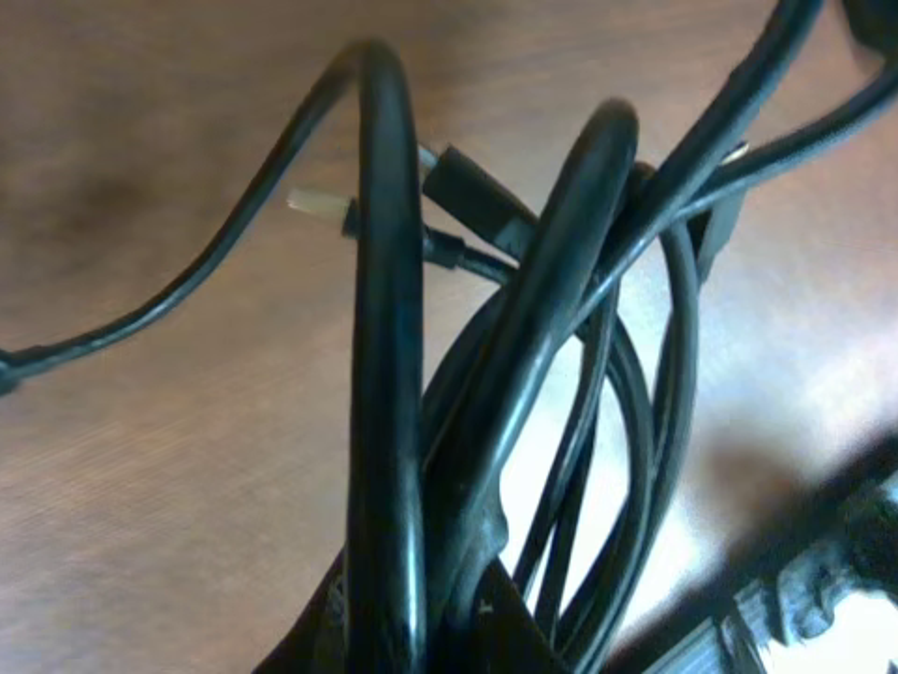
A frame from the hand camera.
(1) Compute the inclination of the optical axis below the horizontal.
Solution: 60 degrees
